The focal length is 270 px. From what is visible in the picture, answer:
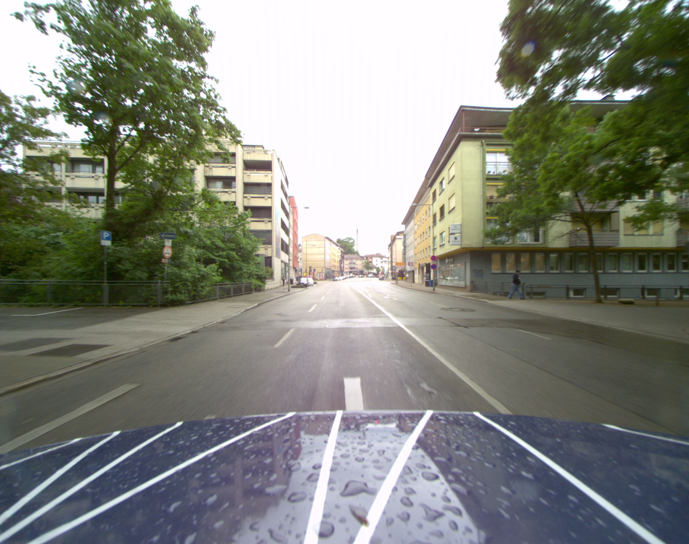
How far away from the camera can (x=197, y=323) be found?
9952 mm

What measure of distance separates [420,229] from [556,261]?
85.7 ft

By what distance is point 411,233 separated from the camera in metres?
58.4

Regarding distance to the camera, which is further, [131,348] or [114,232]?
[114,232]

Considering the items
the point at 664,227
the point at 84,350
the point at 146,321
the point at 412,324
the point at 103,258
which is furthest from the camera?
the point at 664,227

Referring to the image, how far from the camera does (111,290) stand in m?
13.4

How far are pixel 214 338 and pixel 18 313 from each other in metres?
9.98

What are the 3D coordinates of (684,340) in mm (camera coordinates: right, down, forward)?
(8819, 1783, 7033)

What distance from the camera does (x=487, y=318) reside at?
34.1ft

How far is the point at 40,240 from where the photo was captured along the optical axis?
63.0 feet

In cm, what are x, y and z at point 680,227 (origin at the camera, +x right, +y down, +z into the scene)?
(2891, -382, 2358)

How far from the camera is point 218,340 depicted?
742 cm

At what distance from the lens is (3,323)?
8.84 m

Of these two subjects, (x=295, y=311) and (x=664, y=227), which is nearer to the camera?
(x=295, y=311)

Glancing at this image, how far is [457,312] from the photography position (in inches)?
467

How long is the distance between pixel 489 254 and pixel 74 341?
84.9 ft

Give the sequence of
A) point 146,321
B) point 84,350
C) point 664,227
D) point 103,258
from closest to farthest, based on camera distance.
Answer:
point 84,350 < point 146,321 < point 103,258 < point 664,227

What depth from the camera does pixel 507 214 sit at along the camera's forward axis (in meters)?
15.9

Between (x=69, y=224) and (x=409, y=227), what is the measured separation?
56075 mm

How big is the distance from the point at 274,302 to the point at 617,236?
90.3ft

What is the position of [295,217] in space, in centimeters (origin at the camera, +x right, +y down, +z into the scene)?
(-1073, -1181, 5845)

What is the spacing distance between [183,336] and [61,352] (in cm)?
256

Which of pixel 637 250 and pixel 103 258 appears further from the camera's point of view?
pixel 637 250
